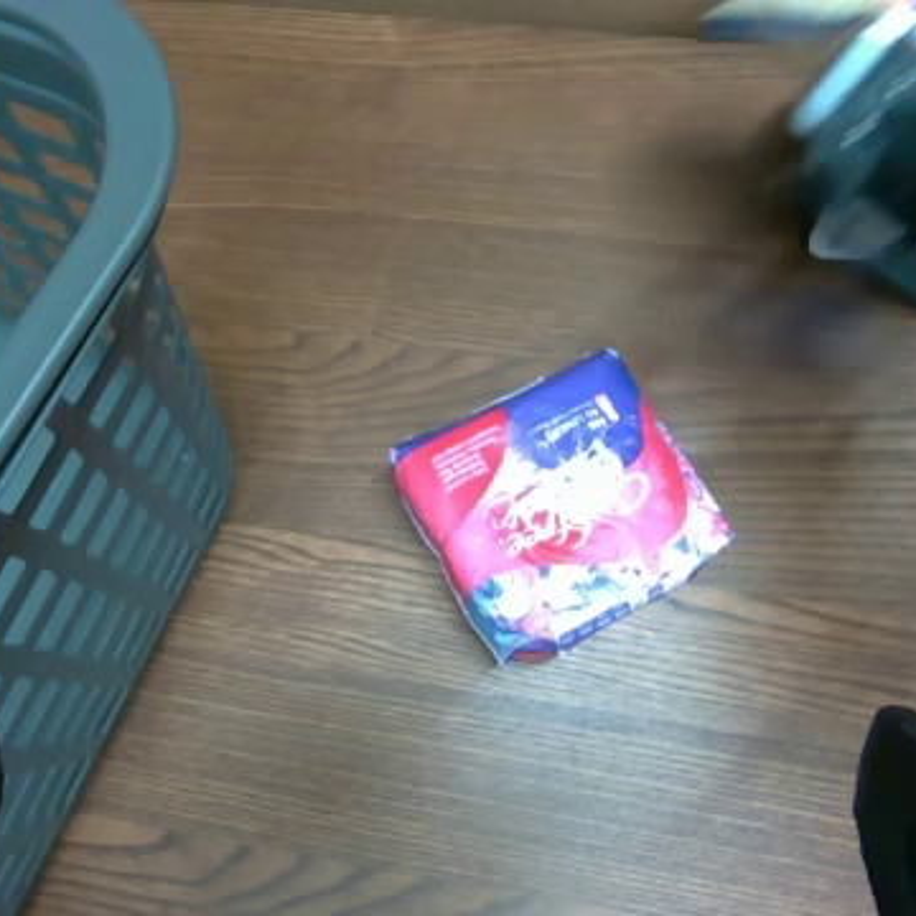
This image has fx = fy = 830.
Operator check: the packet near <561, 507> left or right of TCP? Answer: Right.
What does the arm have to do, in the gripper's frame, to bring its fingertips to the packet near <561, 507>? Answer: Right by 7.0cm, down by 12.4cm, forward by 27.7cm.
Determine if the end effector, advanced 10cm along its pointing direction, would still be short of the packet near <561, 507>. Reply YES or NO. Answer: YES.
